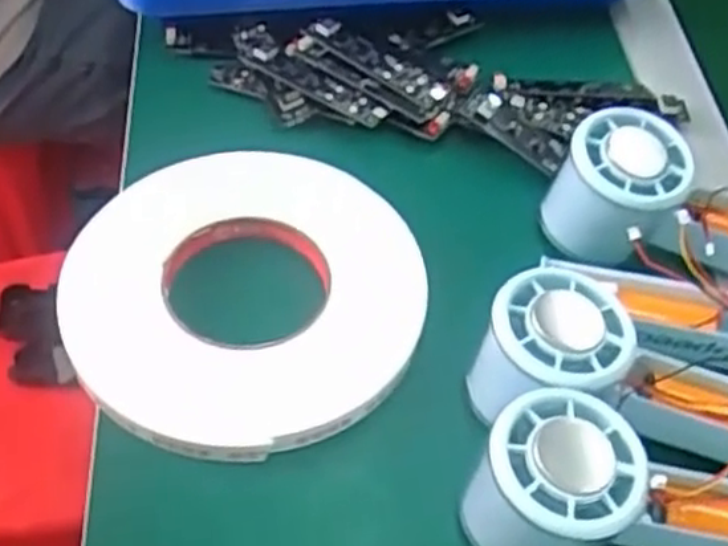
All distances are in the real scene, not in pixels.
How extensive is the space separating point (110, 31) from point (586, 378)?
0.655 metres

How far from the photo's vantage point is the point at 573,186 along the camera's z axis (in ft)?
1.547

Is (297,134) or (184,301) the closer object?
(184,301)

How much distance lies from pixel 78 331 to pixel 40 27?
0.547m

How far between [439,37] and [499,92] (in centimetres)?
5.8

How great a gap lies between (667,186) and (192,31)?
11.31 inches

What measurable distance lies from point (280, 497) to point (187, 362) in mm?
73

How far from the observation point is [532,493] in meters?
0.341

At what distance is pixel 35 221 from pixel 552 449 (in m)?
0.738

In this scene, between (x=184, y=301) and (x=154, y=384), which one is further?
(x=184, y=301)

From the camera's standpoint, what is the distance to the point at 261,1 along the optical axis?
555 mm

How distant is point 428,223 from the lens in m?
0.512

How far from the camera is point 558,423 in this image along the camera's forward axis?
354 mm

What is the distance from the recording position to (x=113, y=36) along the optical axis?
0.871 meters

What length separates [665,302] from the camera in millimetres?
433

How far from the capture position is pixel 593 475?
1.132 ft

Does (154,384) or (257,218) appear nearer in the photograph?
(154,384)

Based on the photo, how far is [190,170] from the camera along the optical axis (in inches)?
19.22

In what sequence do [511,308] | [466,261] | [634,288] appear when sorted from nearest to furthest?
[511,308]
[634,288]
[466,261]

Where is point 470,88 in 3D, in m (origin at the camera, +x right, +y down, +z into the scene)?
(0.060, -0.106, 0.549)

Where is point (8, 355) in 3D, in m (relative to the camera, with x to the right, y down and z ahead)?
(-0.297, 0.069, 0.767)

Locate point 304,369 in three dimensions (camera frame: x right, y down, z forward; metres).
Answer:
(-0.027, 0.043, 0.421)

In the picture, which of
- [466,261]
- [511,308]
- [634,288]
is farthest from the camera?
[466,261]
